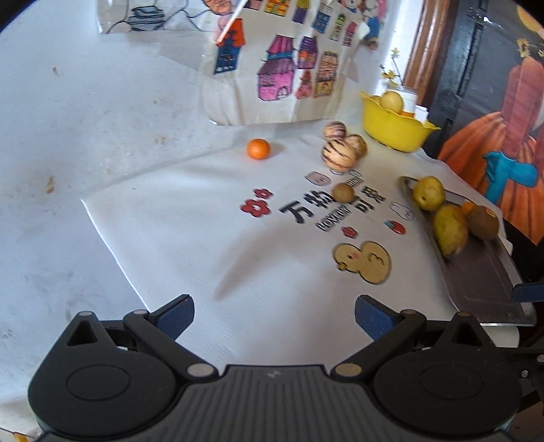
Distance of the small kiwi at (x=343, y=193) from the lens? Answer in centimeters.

29.9 cm

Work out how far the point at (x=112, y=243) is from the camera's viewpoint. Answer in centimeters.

19.2 cm

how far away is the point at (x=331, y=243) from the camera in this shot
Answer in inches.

9.8 in

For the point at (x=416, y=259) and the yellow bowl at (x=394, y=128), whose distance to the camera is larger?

the yellow bowl at (x=394, y=128)

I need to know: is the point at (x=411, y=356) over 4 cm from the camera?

yes

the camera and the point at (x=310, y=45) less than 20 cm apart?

no

